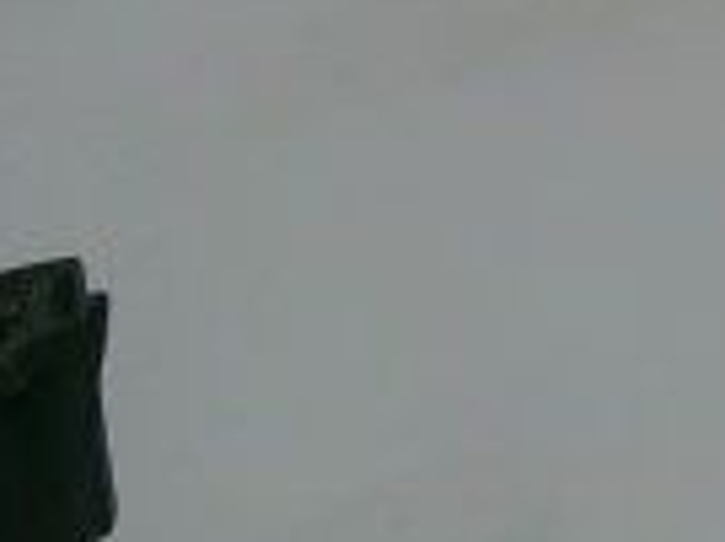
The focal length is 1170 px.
Tell me the distance between the surface at column 77, row 238 and the surface at column 174, row 120. (Unit: cm) Tell me briefly.
My estimate is 4.9 cm.
Report the point-to-point distance between the surface at column 265, row 169 and the surface at column 249, row 464. (Unit: cm) Tell me briefly.
That's roughly 9.3 cm.
Which is the more distant of the surface at column 464, row 399 and the surface at column 142, row 303? Tell me briefly.
The surface at column 142, row 303.
Figure out the depth difference between the surface at column 77, row 238 and the closer surface at column 185, row 410
(Unit: cm) Tell me briefly.
My estimate is 4.5 cm.
I want the one farther from the camera, the surface at column 174, row 120 or the surface at column 249, row 464. Tell me briefly.
The surface at column 174, row 120 is further.
Estimate how far from the lens the surface at column 265, row 169 is. (Unit: cm) Tell me briefly.
Roughly 29.5 cm.
Using depth, how far is the surface at column 142, row 303 from the surface at column 185, row 410 (cm)? Tell me briefly.
Close to 3.6 cm.
